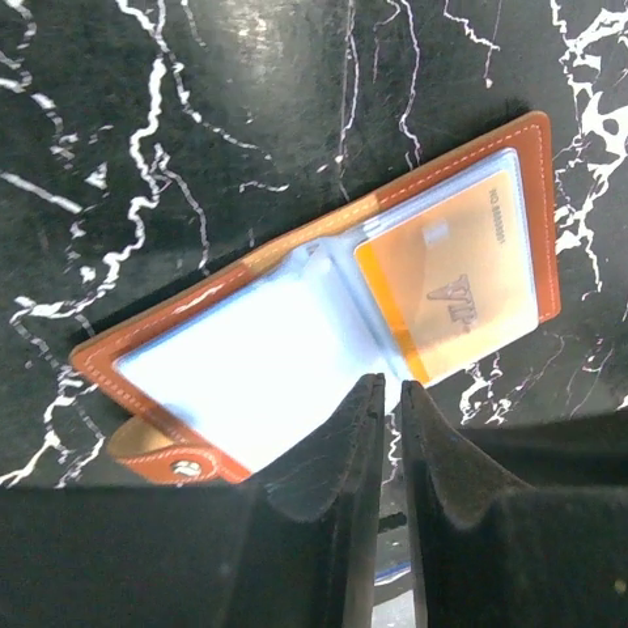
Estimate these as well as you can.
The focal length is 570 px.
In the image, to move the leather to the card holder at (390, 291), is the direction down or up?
up
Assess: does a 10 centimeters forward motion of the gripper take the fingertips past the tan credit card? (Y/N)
Y
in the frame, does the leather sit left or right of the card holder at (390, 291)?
left
